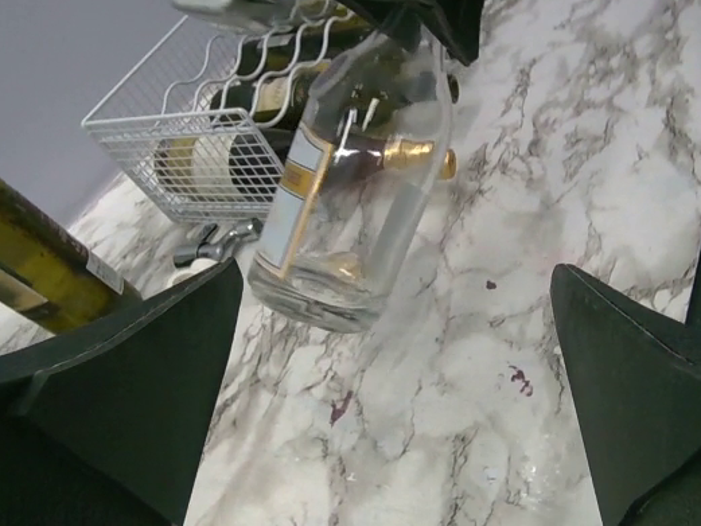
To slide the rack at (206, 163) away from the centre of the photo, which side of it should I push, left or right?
Right
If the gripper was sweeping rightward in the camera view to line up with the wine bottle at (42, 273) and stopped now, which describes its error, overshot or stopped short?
Overshot
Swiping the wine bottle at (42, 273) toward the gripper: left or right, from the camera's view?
Right
